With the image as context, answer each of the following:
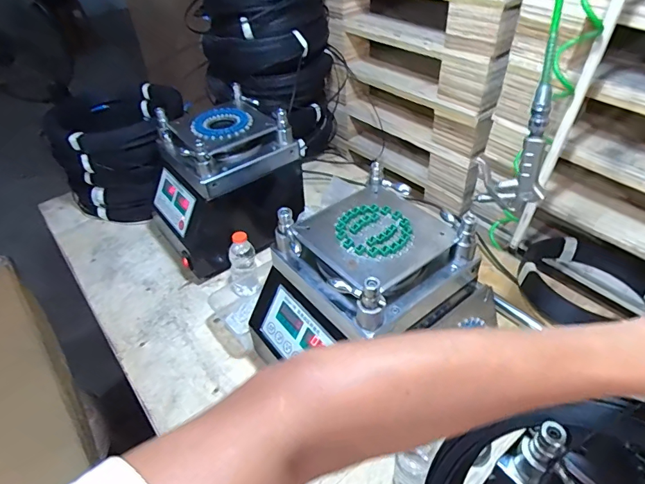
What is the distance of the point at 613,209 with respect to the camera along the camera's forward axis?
862 mm

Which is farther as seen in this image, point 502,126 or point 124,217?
point 124,217

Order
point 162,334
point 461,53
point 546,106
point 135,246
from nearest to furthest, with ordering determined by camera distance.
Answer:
point 546,106
point 162,334
point 461,53
point 135,246

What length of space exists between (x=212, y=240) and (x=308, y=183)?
28.8 cm

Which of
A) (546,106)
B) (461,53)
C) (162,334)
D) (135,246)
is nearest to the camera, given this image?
(546,106)

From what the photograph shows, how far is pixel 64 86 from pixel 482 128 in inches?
69.77

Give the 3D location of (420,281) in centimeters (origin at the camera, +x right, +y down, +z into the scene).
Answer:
(13.0, 5.2, 56.8)

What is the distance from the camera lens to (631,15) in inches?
26.20

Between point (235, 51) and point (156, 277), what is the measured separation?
56.2 centimetres

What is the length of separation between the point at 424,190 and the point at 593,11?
63.7 centimetres

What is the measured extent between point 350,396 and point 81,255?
94.8 cm

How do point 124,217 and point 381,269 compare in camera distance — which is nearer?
point 381,269

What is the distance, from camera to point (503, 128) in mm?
940

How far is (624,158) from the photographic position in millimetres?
788

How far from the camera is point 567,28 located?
74.5cm

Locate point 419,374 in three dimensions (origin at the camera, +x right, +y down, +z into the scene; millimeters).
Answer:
(55, 75, 244)

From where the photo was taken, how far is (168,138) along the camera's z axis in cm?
87.9

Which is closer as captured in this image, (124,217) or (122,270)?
(122,270)

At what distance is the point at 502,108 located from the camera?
3.016 ft

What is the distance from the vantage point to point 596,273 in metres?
0.910

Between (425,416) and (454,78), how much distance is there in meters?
0.911

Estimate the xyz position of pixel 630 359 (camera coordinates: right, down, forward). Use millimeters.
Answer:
(192, 73, 267)

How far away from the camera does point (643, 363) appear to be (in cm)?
26.5
